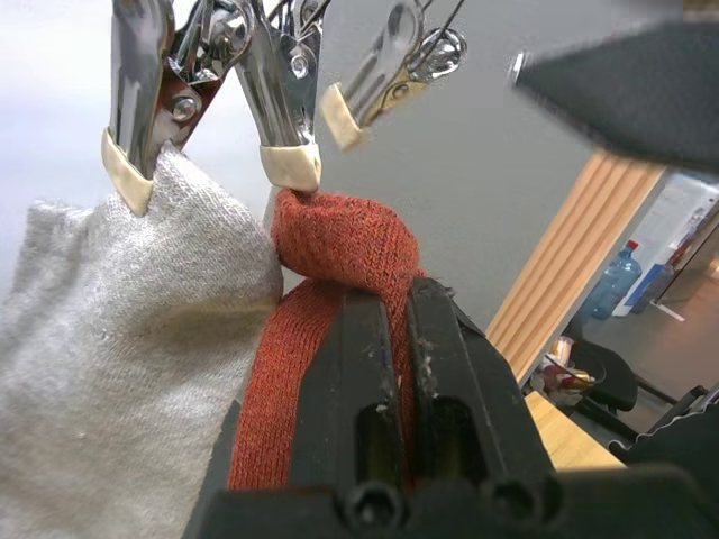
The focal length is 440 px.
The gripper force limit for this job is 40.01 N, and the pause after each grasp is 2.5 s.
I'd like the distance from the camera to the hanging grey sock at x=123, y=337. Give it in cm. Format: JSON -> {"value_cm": 10.4}
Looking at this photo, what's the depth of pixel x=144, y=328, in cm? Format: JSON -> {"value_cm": 10.2}
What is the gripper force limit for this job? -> The gripper force limit for this job is 40.01 N.
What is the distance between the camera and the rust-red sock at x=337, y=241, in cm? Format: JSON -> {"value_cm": 8.8}
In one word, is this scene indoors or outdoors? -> Indoors
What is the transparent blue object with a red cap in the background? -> It is a large plastic bottle.
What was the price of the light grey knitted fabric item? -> The price of the light grey knitted fabric item cannot be determined from the photo.
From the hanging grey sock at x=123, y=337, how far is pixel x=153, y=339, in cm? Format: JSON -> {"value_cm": 0.8}
